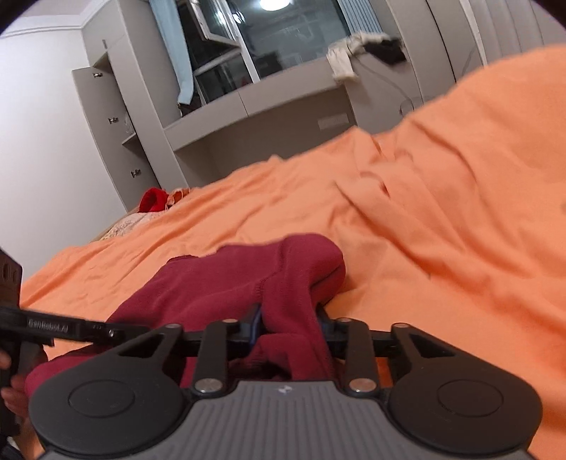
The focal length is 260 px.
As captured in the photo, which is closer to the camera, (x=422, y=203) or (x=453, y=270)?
(x=453, y=270)

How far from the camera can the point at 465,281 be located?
147 mm

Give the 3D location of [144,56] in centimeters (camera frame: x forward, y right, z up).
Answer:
(151.6, -118.3, 158.1)

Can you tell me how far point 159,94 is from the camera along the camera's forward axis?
1706mm

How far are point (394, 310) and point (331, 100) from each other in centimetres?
214.9

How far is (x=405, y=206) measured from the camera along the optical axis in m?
0.22

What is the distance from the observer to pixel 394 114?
4.552ft

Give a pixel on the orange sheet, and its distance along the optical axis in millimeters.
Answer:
[442, 212], 202 millimeters

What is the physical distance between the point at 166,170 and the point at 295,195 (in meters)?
1.91

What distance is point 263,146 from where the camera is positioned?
221.4 centimetres

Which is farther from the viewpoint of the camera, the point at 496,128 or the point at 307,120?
the point at 307,120

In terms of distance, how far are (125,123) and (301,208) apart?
8.041 ft

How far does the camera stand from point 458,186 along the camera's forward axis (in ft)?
0.67

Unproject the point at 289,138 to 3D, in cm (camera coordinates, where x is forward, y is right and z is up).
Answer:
(212.9, 3.1, 92.6)

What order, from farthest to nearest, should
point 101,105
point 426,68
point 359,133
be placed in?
point 101,105
point 426,68
point 359,133

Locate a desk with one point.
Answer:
(265, 117)

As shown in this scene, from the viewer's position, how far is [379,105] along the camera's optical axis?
1383 mm

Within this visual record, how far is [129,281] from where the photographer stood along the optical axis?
409 millimetres

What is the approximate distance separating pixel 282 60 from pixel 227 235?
2.33m
